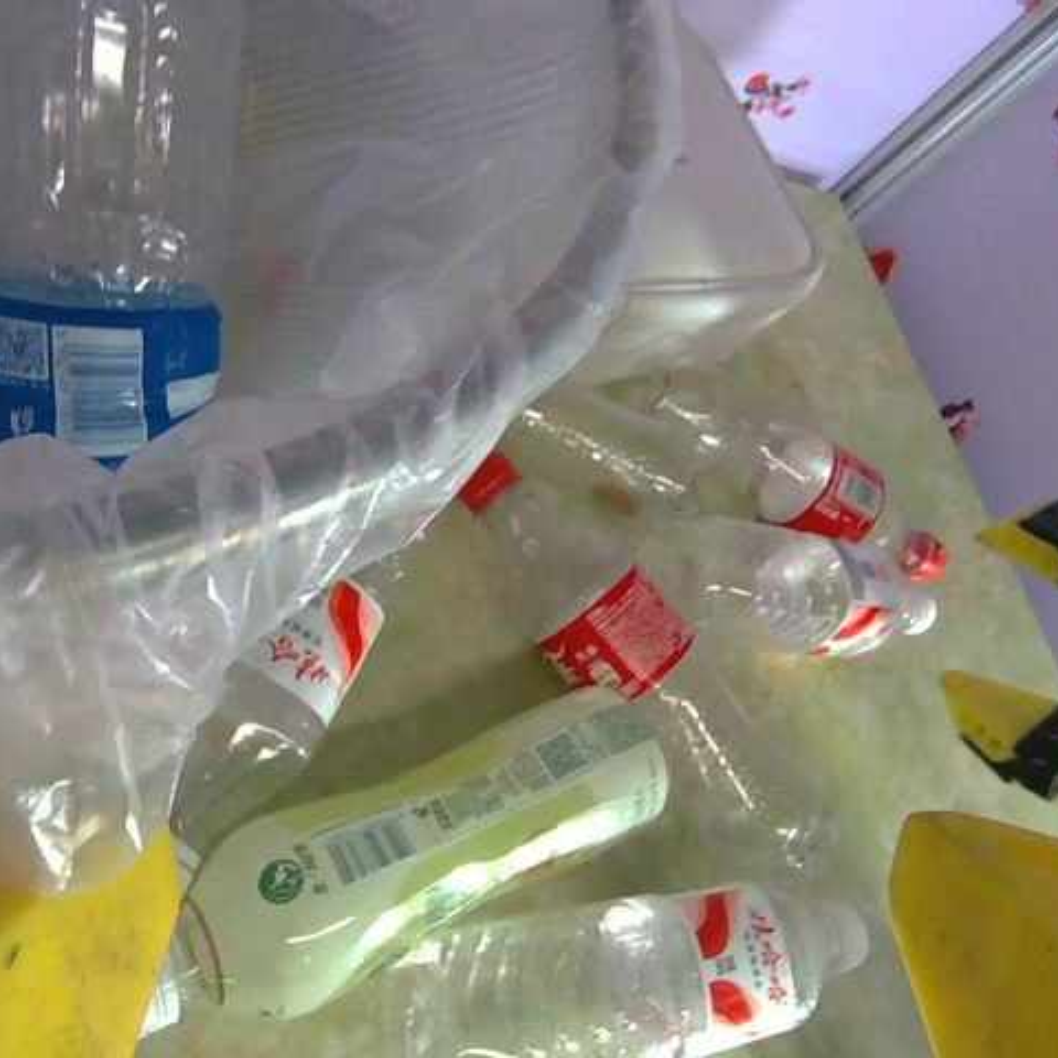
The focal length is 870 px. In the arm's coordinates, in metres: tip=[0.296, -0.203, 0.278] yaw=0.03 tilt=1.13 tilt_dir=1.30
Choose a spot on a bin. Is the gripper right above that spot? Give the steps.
Bin: pixel (556, 331)
Spot straight below the gripper: (127, 949)
Gap right in the picture ≈ -0.007 m (as if seen from straight overhead; perspective puts the point's pixel right of the landing spot)
Gap up in the picture ≈ 0.051 m
Picture right, in the arm's axes = (cos(yaw), sin(yaw)) = (cos(0.03), sin(0.03)) = (1.000, 0.030)
Picture up, in the arm's axes = (-sin(yaw), cos(yaw)) = (-0.030, 1.000)
Move = gap right * picture right + gap up * picture up = -0.007 * (1.000, 0.030) + 0.051 * (-0.030, 1.000) = (-0.009, 0.051) m
New position = tip + move = (0.296, -0.203) + (-0.009, 0.051) = (0.287, -0.152) m
Distance to move = sqrt((-0.009)^2 + 0.051^2) = 0.052 m
Lined up (within 0.02 m)? 0.052 >= 0.02, so no
